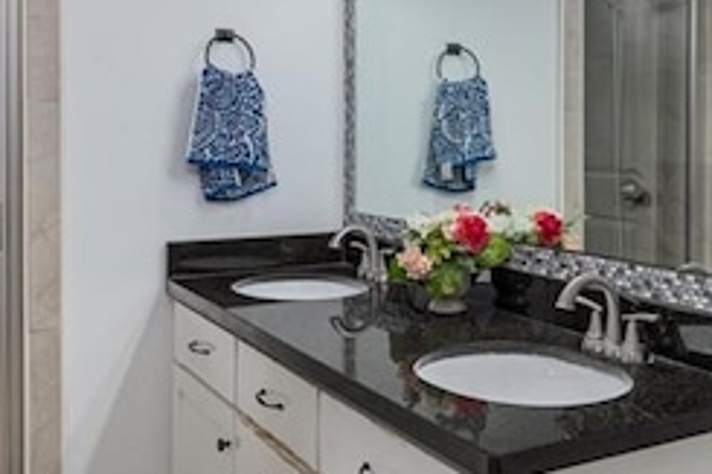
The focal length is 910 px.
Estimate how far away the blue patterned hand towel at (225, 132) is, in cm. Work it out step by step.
Edges: (210, 61), (227, 202)
Physical size ≈ 41.3 cm
Size in pixels = √((227 − 210)² + (202 − 61)²) = 142 px
Distance from the camera = focal length × physical size ÷ size in pixels = 910 × 41.3 ÷ 142 = 264.7 cm
